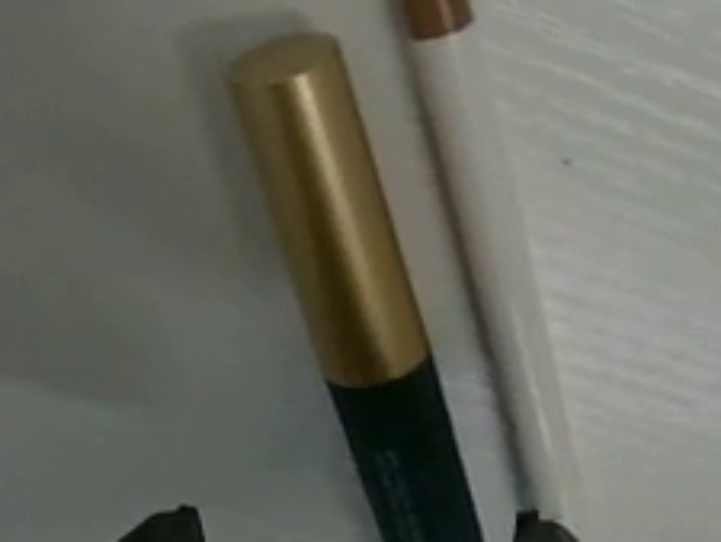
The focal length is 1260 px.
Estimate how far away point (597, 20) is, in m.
0.144
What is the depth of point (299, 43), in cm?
13.9
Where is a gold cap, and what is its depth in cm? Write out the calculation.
Pixel: (306, 129)
Edge pixels: (276, 40), (383, 379)
Apparent span = √((383 - 276)² + (379 - 40)²) = 355 px
Physical span ≈ 4.1 cm
Depth = focal length × physical span / apparent span = 1260 × 4.1 / 355 = 14.6 cm
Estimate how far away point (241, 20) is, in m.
0.139
